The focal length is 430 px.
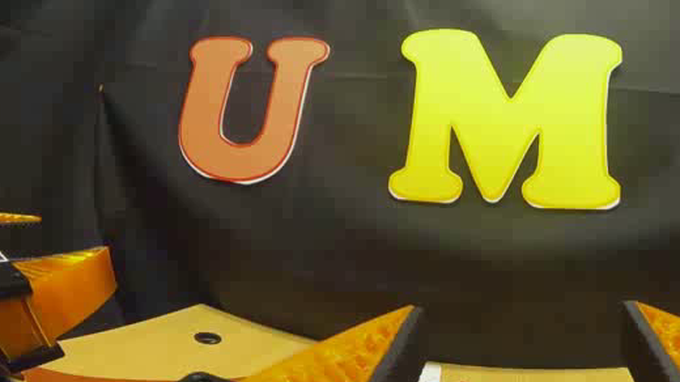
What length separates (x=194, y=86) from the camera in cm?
82.1

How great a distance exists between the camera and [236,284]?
2.765 ft

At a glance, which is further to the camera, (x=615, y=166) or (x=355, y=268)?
(x=355, y=268)

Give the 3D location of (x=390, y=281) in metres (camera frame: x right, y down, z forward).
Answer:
(0.076, 0.174, 0.700)

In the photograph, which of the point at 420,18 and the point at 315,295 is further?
the point at 315,295

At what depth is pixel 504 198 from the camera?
603 mm

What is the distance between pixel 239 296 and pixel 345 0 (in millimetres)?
684

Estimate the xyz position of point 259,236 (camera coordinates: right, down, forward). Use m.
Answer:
(-0.155, 0.096, 0.776)

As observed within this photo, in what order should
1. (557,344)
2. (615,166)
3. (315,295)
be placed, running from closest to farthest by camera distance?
(615,166), (557,344), (315,295)

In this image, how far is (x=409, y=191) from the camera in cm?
66.1

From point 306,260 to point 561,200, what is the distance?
45.1 cm

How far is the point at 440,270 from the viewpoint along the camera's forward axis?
0.66 meters

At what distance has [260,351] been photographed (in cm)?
76.2

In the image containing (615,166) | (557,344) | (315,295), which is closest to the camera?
(615,166)

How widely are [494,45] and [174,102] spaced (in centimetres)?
66.2

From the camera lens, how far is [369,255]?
70.1 centimetres

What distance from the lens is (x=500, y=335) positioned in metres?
0.65

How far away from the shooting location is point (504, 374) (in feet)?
2.11

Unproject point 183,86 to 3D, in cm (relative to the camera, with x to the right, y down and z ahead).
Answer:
(-35.1, -21.8, 83.2)

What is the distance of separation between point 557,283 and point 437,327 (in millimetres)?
231

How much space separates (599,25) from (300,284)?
749mm

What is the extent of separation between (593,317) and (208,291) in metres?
0.77
